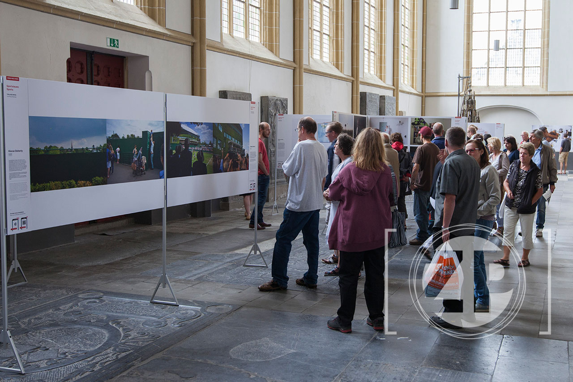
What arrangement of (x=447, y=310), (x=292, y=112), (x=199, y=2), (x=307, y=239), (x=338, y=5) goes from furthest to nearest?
(x=338, y=5) > (x=292, y=112) > (x=199, y=2) > (x=307, y=239) > (x=447, y=310)

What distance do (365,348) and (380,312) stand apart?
496 mm

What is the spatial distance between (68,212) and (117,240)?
4.11 m

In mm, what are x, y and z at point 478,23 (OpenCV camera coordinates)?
(9751, -8488, 30234)

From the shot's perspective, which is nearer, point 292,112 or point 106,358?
point 106,358

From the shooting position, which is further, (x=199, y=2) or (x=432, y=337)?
(x=199, y=2)

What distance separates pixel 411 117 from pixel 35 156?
10.6 meters

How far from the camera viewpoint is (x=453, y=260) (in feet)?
15.6

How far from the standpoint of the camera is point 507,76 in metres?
29.9

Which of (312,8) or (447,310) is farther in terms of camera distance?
(312,8)

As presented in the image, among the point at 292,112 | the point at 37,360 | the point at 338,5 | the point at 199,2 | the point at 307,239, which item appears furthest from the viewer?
the point at 338,5

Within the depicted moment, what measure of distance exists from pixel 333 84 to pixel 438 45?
14109 millimetres

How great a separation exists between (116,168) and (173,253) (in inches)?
110

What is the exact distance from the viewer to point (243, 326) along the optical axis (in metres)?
4.86

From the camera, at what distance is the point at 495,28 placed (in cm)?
3003

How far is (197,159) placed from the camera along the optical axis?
250 inches

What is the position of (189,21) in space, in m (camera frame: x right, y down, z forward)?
(-1.90, -3.33, 11.69)

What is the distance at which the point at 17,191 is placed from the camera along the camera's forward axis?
4336 millimetres

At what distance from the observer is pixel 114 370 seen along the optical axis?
13.0 ft

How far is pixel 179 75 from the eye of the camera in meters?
11.4

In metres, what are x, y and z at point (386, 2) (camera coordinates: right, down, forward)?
(4.02, -7.57, 23.89)

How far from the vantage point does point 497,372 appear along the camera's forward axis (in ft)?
12.8

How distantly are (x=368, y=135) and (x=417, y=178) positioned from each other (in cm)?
417
